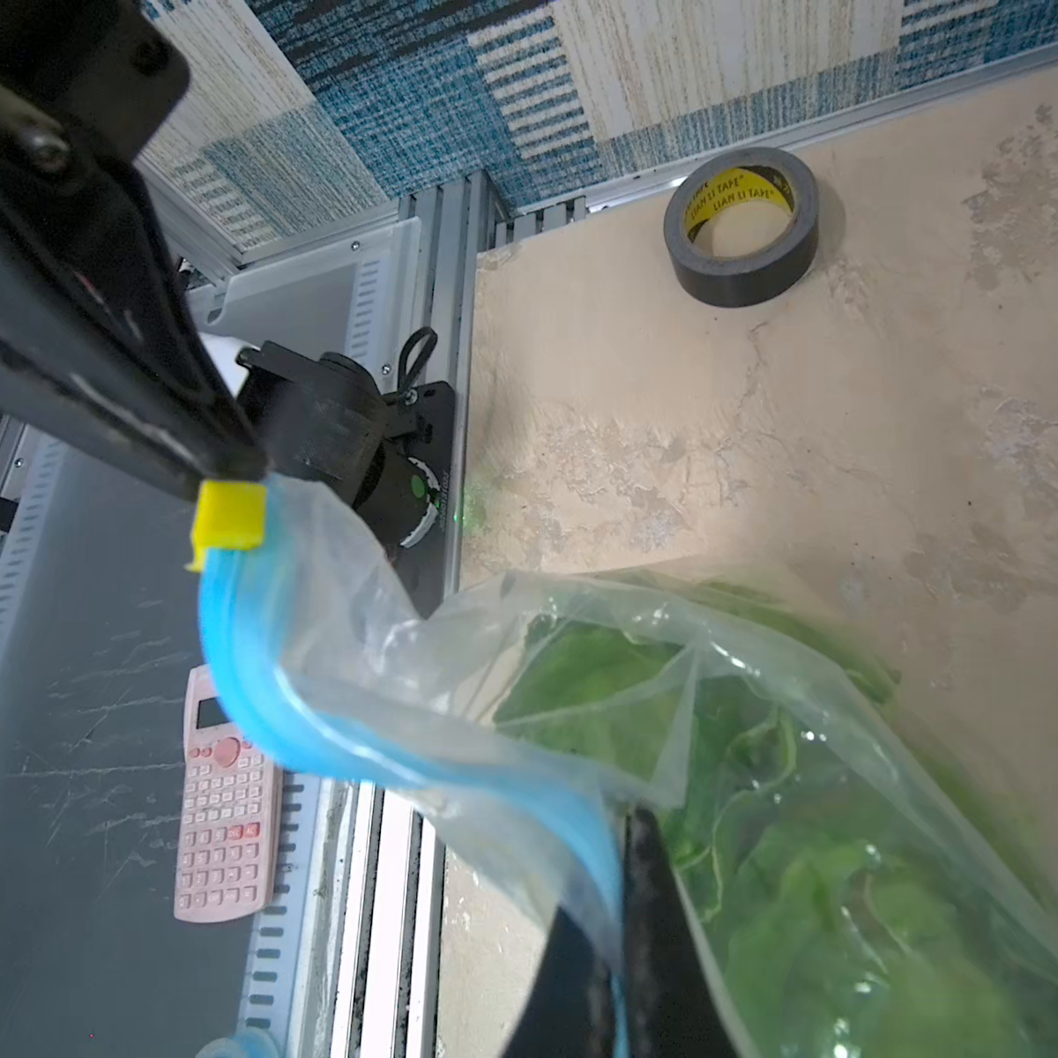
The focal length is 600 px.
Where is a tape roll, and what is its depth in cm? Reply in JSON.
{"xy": [751, 174], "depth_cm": 43.2}
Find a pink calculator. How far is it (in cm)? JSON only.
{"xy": [228, 824], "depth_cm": 39.0}
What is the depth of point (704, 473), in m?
0.39
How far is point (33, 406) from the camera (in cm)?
9.7
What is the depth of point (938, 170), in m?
0.41
